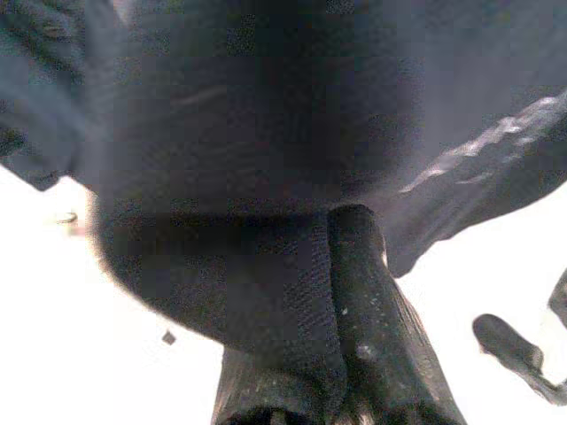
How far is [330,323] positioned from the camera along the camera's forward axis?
5.9 cm

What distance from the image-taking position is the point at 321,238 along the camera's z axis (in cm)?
6.5

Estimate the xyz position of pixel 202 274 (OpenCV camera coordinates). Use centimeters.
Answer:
(-1.4, 1.1, 6.1)

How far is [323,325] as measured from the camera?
2.30 inches

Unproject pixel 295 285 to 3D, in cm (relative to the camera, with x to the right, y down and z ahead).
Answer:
(0.2, 1.2, 6.1)

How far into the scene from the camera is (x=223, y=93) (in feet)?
0.242

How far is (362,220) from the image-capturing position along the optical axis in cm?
6.9

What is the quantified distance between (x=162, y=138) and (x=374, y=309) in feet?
0.175

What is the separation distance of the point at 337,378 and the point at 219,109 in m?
0.055

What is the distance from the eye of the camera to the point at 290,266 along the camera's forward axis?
6.2 centimetres

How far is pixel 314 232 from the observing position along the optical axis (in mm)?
65

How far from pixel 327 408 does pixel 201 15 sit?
0.254ft

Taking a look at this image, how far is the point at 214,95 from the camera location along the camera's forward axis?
7.4 centimetres

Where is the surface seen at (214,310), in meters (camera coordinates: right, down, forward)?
(-0.012, 0.016, 0.060)

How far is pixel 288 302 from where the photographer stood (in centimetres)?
5.9
